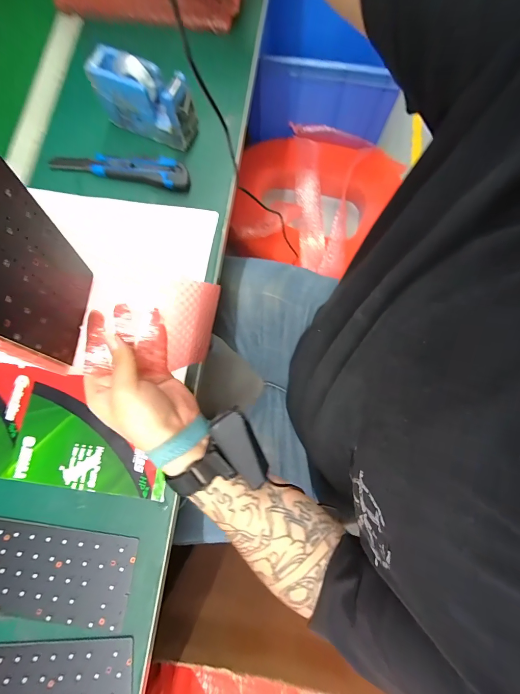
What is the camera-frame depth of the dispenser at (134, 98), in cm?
42.2
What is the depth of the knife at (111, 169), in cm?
44.0
